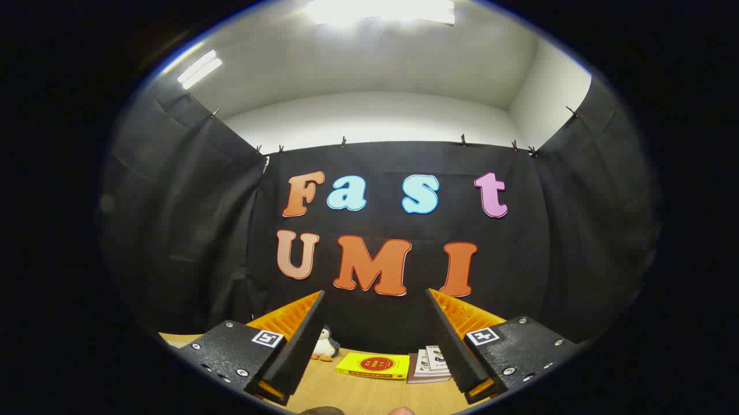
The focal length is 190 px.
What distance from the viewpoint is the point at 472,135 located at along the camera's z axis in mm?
1644

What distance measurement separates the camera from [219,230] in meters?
0.936

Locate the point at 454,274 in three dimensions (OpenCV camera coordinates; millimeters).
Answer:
(394, 341, 852)

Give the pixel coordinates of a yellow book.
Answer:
(374, 365)

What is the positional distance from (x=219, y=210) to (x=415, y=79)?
8.376ft

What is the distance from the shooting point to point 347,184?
1174mm

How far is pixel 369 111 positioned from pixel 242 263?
2079 millimetres

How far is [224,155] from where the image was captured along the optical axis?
3.284ft

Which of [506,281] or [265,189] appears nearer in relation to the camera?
[506,281]

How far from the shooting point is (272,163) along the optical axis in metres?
1.406

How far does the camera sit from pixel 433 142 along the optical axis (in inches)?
46.61

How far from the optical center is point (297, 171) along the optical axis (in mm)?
1307

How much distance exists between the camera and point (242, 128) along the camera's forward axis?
2043 mm

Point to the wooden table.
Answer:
[358, 395]

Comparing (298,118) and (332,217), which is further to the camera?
(298,118)

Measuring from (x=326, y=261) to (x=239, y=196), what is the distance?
0.866 m

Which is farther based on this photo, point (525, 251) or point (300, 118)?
point (300, 118)

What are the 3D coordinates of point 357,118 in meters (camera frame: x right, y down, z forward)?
(-0.199, -1.193, 1.785)

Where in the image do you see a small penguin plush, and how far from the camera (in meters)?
[325, 346], 0.605 meters

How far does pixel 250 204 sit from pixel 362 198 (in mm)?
893
